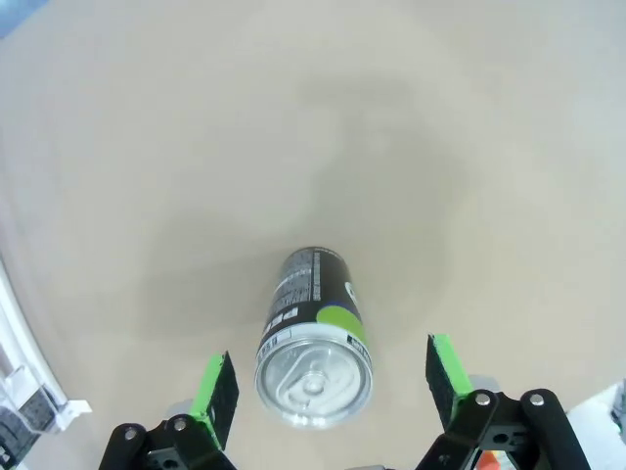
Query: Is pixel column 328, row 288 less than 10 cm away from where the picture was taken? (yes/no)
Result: No.
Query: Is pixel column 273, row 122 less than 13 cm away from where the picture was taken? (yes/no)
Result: No.
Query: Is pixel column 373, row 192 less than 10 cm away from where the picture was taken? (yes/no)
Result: No.
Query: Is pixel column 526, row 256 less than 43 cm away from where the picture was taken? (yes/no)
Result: Yes.
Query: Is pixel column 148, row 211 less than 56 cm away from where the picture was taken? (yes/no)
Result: Yes.
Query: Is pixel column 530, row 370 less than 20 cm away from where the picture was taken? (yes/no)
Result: No.
